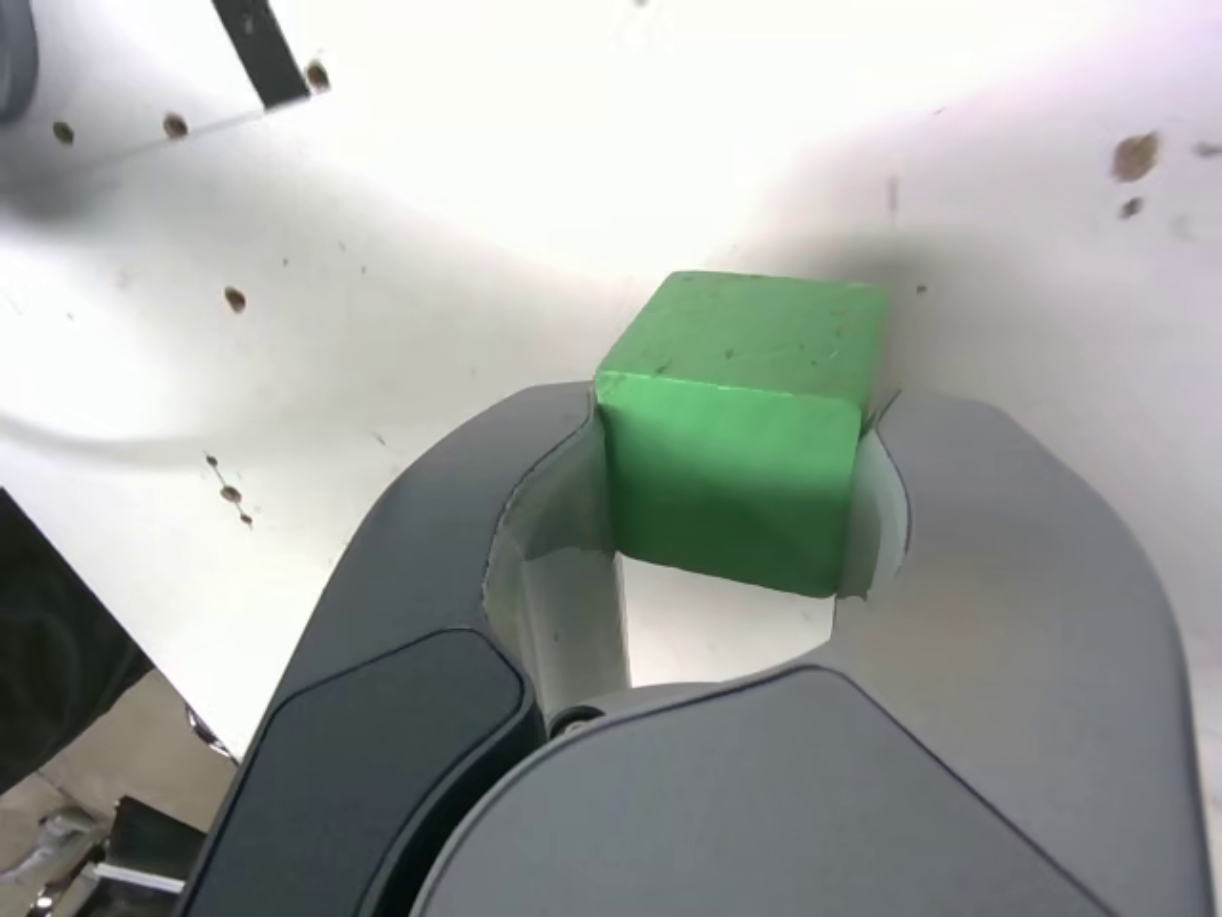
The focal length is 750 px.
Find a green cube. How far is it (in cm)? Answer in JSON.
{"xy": [739, 430], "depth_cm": 10.7}
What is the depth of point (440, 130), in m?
0.249
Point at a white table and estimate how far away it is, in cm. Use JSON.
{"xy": [573, 172], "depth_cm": 24.7}
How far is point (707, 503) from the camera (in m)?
0.114
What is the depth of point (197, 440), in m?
0.364
